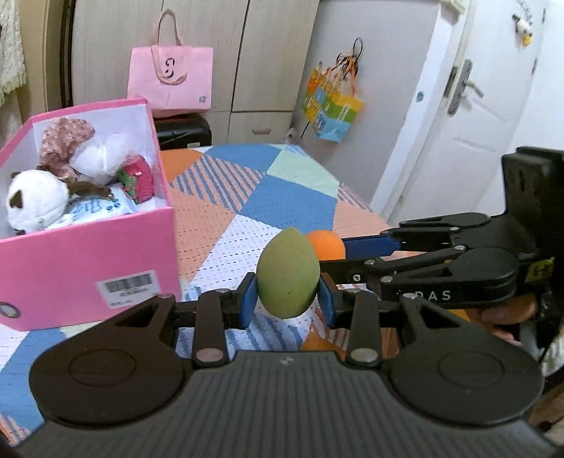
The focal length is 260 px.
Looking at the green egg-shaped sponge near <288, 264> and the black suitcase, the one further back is the black suitcase.
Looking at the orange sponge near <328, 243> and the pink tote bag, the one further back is the pink tote bag.
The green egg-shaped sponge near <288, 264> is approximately 34 mm in width.
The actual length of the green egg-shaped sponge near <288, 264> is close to 49 mm.
